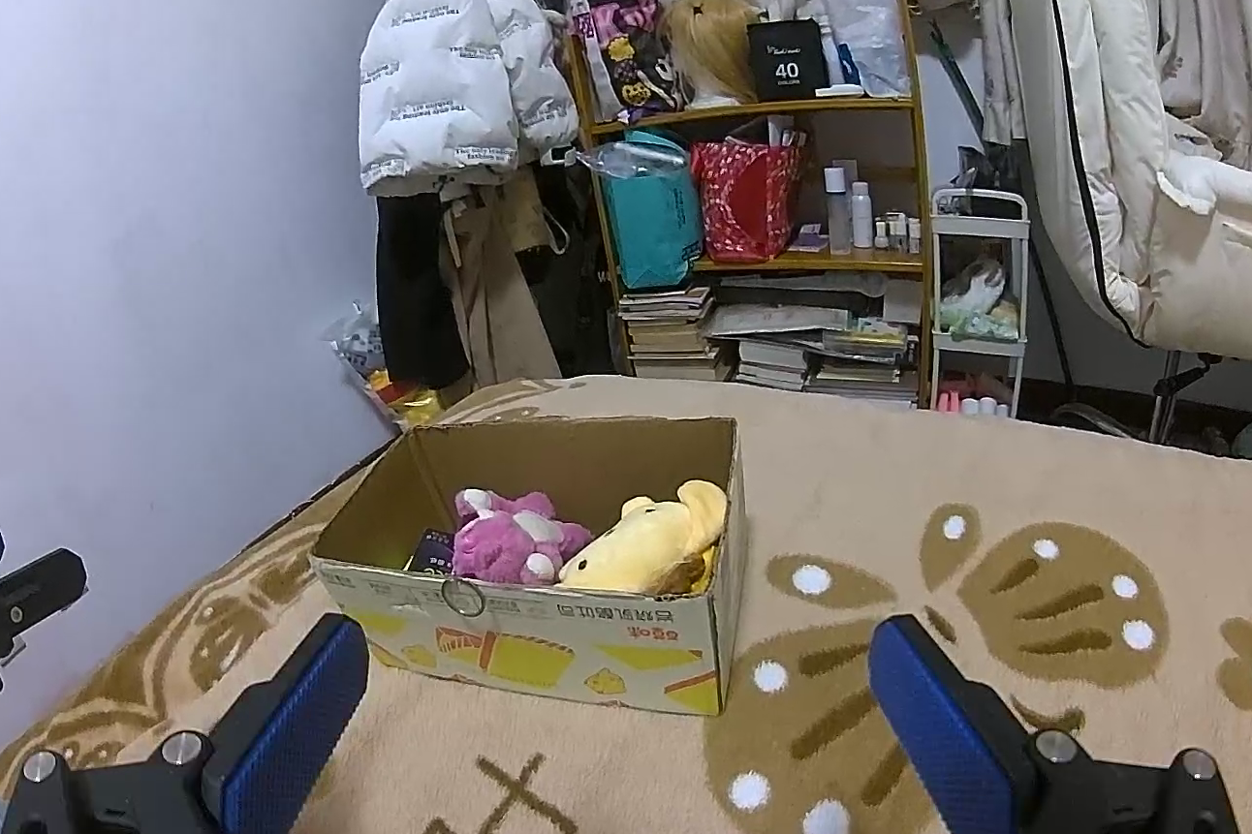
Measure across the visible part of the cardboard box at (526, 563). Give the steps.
Physical span ≈ 18.0 cm
Edges: (512, 690), (544, 419)
Apparent span = √((544 − 512)² + (690 − 419)²) = 273 px
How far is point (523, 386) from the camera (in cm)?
81.7
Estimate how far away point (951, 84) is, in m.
0.999
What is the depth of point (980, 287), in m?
1.000
